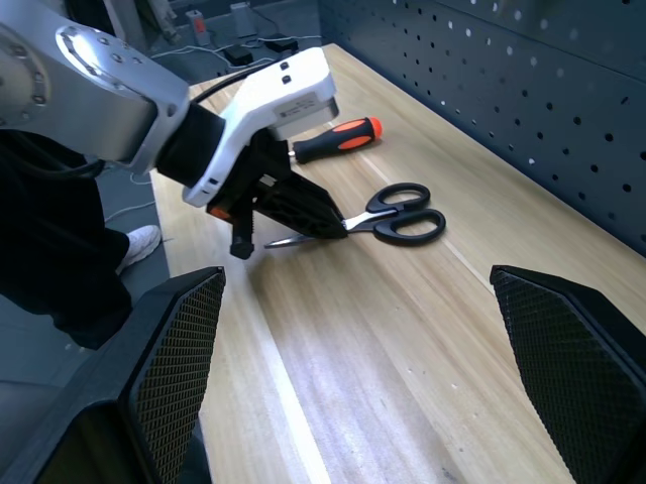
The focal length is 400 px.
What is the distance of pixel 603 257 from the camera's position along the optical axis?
0.257 m

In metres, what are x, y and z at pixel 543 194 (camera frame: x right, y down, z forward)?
(0.174, -0.038, 0.304)

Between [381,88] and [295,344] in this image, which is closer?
[295,344]

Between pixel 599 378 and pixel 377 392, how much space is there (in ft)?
0.539

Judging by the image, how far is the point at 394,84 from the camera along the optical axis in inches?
18.00

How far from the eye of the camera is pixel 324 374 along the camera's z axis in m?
0.229

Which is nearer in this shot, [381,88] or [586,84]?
[586,84]

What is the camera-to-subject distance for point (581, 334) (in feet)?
0.226

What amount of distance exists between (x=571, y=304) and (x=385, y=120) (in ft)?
1.190

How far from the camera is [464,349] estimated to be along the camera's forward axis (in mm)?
228

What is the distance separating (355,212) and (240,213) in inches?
3.95

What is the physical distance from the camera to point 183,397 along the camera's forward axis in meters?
0.073

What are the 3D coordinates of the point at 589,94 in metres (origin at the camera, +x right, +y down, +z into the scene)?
(0.170, -0.093, 0.245)

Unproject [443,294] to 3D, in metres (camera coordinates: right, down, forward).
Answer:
(0.081, 0.034, 0.255)

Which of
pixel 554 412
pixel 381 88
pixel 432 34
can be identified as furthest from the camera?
pixel 381 88

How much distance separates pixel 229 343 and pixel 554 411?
20.6 centimetres

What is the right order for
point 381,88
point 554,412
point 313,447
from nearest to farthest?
point 554,412 → point 313,447 → point 381,88

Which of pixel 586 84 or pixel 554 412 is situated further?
pixel 586 84

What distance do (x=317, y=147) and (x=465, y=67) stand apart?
0.146 metres

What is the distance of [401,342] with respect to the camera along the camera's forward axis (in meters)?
0.237

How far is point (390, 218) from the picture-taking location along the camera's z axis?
30.4 cm

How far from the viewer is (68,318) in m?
0.884

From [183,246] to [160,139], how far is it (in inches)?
4.93
